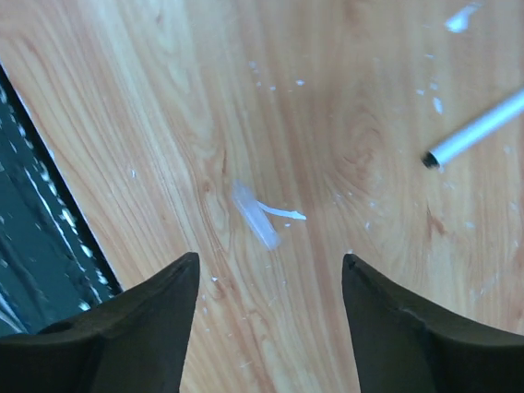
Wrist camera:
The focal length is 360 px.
If a divider is placed between the white pen located at (x=493, y=119) and the pale scrap located at (x=256, y=214), on which side of it in the image does the white pen located at (x=493, y=119) end up, left or right? -> Right
Reading the photo right to left like a line of Arabic text, do you come to the white pen located at (x=493, y=119) after or before the photo's centre? -> Before
